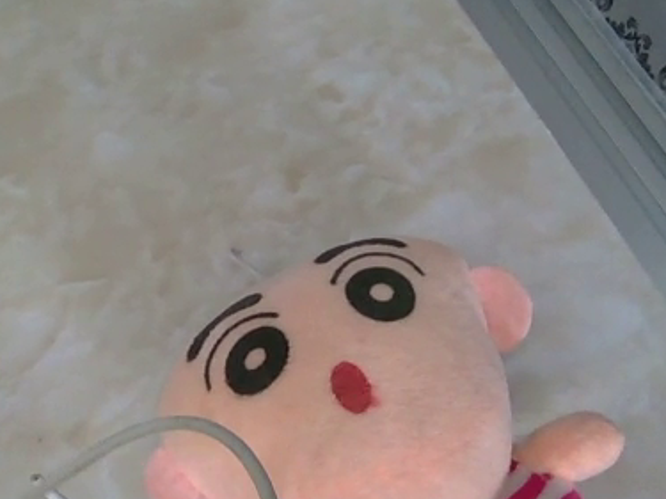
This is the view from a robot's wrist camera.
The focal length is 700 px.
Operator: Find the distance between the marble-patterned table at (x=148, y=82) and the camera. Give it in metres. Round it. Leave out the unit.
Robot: 0.35
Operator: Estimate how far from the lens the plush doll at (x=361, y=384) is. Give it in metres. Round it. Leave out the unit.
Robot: 0.20
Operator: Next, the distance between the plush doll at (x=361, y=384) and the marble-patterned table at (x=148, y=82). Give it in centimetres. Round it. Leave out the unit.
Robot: 22
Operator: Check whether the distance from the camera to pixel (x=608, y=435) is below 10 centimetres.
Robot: No
